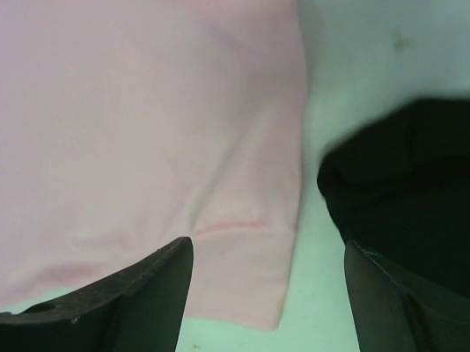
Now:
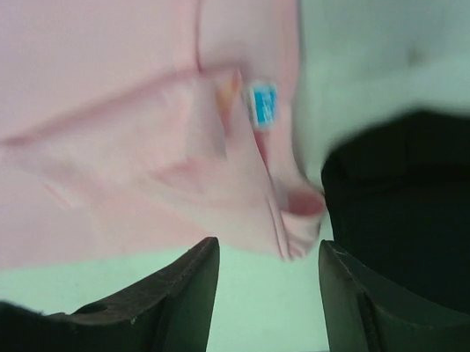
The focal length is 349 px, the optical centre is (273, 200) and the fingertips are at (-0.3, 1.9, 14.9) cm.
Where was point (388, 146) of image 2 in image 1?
[387, 144]
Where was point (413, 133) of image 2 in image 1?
[413, 125]
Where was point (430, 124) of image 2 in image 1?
[432, 113]
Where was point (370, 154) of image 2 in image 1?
[368, 156]
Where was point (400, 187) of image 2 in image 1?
[408, 187]
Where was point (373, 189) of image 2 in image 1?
[377, 194]
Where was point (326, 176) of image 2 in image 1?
[324, 187]
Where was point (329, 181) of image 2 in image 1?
[328, 192]
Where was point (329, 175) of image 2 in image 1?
[326, 185]
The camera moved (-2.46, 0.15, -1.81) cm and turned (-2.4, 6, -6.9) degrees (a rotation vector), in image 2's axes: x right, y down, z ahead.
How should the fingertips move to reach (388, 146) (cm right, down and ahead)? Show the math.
Match in image 1: (387, 144)
Lens distortion: small
Corrected for the turn = (387, 144) rotated by (2.4, -6, 6.9) degrees = (355, 142)
Shift in x = 355 - 388 = -33 px
Pixels from centre = 355 - 273 = 82 px
Depth = (focal length × move right - pixels from centre × move ahead) / shift = (349 × (-2.46) - 82 × (-1.81)) / (-33) = (-858.54 - (-148.42)) / (-33) = -710.12 / (-33) = 21.5 cm
Right of the camera = (x - centre x) × depth / focal length = (388 - 273) × 21.5 / 349 = 7.1 cm
Down from the camera = (y - centre y) × depth / focal length = (146 - 200) × 21.5 / 349 = -3.3 cm
Offset = (right, down, depth) - fingertips = (7.1, -3.3, 21.5) - (-0.3, 1.9, 14.9) = (7.4, -5.2, 6.6) cm
Between the fingers? no
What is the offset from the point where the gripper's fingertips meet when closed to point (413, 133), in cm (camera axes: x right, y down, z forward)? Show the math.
Match in image 1: (413, 125)
Lens distortion: small
Corrected for the turn = (413, 125) rotated by (2.4, -6, 6.9) degrees = (382, 127)
Shift in x = 382 - 413 = -31 px
Pixels from centre = 382 - 273 = 109 px
Depth = (focal length × move right - pixels from centre × move ahead) / shift = (349 × (-2.46) - 109 × (-1.81)) / (-31) = (-858.54 - (-197.29)) / (-31) = -661.25 / (-31) = 21.3 cm
Right of the camera = (x - centre x) × depth / focal length = (413 - 273) × 21.3 / 349 = 8.5 cm
Down from the camera = (y - centre y) × depth / focal length = (133 - 200) × 21.3 / 349 = -4.1 cm
Offset = (right, down, depth) - fingertips = (8.5, -4.1, 21.3) - (-0.3, 1.9, 14.9) = (8.8, -6.0, 6.4) cm
Between the fingers? no
